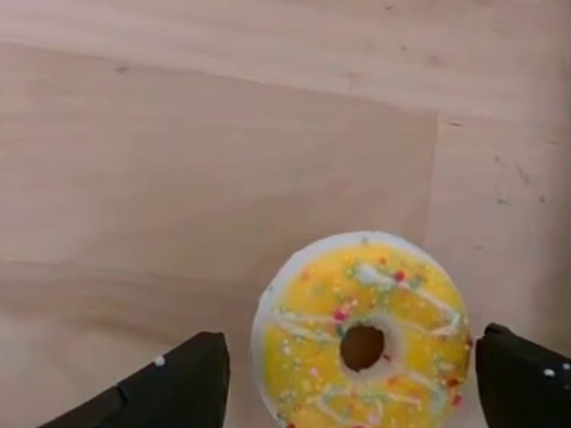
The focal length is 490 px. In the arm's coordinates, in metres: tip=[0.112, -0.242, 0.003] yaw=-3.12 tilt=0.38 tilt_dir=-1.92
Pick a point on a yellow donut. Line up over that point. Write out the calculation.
Yellow donut: pixel (360, 297)
Going straight down, the gripper lands at: (352, 343)
Error right in the picture ≈ -0.001 m
Error up in the picture ≈ 0.011 m
Picture right, in the arm's axes = (cos(yaw), sin(yaw)) = (cos(-3.12), sin(-3.12)) = (-1.000, -0.022)
Picture up, in the arm's axes = (-sin(yaw), cos(yaw)) = (0.022, -1.000)
Move = error right × picture right + error up × picture up = -0.001 × (-1.000, -0.022) + 0.011 × (0.022, -1.000) = (0.001, -0.011) m
Goal = tip + move = (0.112, -0.242) + (0.001, -0.011) = (0.113, -0.253) m
Distance to move = √(0.001² + (-0.011)²) = 0.011 m
Already lined up (within 0.02 m)? 0.011 < 0.02, so yes
